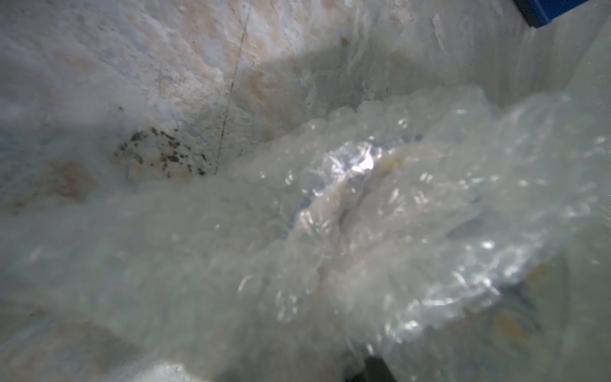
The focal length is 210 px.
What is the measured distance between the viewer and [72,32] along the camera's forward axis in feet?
0.24

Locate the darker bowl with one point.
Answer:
[515,307]

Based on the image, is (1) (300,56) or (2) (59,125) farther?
(1) (300,56)

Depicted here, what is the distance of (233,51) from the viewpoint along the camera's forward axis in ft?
0.31

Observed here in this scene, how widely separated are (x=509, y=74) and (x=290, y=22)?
8.19 inches

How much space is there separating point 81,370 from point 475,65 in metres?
0.28

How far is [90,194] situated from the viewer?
0.08m

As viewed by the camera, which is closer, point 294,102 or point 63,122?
point 63,122

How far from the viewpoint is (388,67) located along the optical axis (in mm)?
132

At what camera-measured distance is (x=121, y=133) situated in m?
0.08

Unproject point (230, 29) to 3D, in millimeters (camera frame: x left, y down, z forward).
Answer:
(31, -67, 93)

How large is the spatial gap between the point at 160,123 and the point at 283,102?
0.05 meters

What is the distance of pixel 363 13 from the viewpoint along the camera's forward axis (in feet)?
0.39

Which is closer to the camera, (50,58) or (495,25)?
(50,58)

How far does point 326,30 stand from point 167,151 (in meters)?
0.10

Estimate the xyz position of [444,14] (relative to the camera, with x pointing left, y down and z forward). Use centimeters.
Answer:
(-9.9, -11.6, 14.7)

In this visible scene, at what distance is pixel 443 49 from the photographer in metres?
0.15

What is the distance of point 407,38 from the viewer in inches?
5.34
